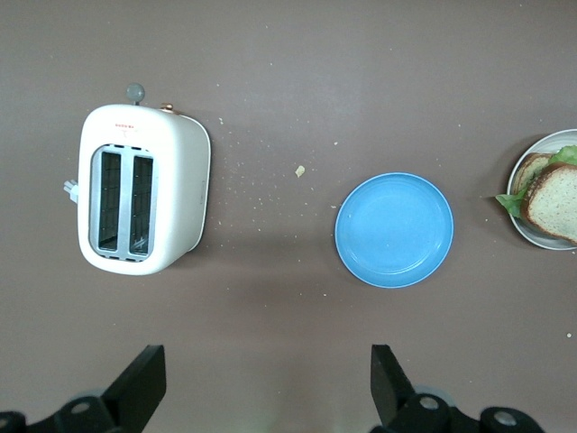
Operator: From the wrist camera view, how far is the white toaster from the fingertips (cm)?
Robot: Approximately 38.3 cm
